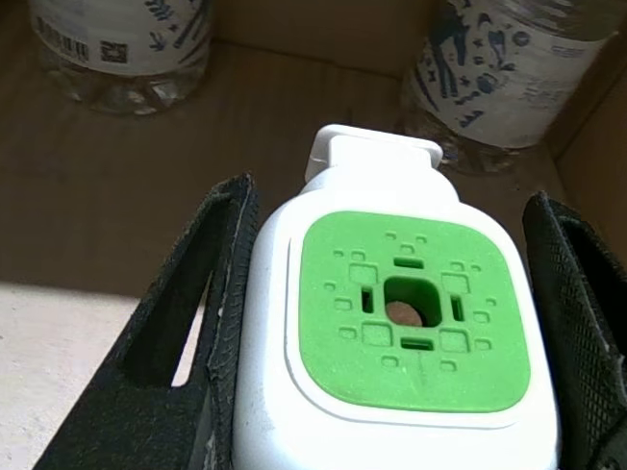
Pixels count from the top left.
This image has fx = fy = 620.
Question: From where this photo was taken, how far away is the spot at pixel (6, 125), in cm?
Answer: About 25.0 centimeters

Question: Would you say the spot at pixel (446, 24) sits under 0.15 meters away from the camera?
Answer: No

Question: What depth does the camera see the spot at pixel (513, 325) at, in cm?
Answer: About 8.8 centimeters

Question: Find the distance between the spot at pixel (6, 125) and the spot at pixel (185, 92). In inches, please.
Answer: About 2.8 inches

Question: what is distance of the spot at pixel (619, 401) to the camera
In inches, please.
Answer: About 3.0 inches

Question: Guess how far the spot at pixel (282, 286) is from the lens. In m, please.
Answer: About 0.088 meters

